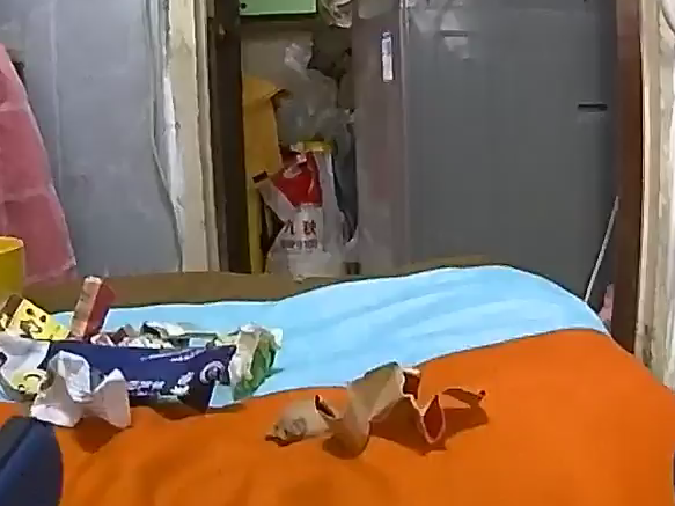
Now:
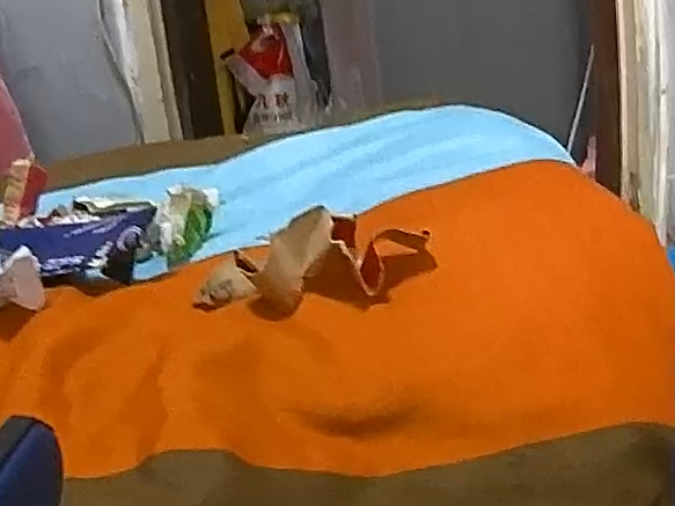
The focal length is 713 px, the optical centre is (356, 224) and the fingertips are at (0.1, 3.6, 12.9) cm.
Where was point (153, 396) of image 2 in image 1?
out of view
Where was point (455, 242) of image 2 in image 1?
[503, 400]
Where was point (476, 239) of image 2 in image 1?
[522, 398]
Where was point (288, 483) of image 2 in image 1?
out of view
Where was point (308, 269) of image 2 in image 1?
[376, 415]
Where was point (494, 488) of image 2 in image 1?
out of view
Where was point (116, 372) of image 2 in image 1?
[204, 493]
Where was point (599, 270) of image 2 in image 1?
[627, 434]
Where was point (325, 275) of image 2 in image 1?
[391, 422]
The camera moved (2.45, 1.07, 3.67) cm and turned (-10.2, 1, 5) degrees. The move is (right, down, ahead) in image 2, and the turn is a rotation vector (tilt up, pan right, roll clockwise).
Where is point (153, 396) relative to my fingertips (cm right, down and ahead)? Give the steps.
Match in image 1: out of view, so can't triangulate
Depth ~ 21.2 cm
Right of the camera ~ -6.3 cm
Down from the camera ~ 5.4 cm
Offset = (right, down, depth) - fingertips = (-6.3, 5.4, 21.2) - (0.1, 3.6, 12.9) = (-6.4, 1.8, 8.3) cm
Between the fingers? no
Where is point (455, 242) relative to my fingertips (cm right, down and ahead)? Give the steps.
Match in image 1: (503, 400)
Lens distortion: too large to triangulate
Depth ~ 27.4 cm
Right of the camera = (x - centre x) * depth / focal length = (455 - 356) * 27.4 / 713 = 3.8 cm
Down from the camera = (y - centre y) * depth / focal length = (242 - 224) * 27.4 / 713 = 0.7 cm
Offset = (right, down, depth) - fingertips = (3.8, 0.7, 27.4) - (0.1, 3.6, 12.9) = (3.7, -2.9, 14.5) cm
Between the fingers? no
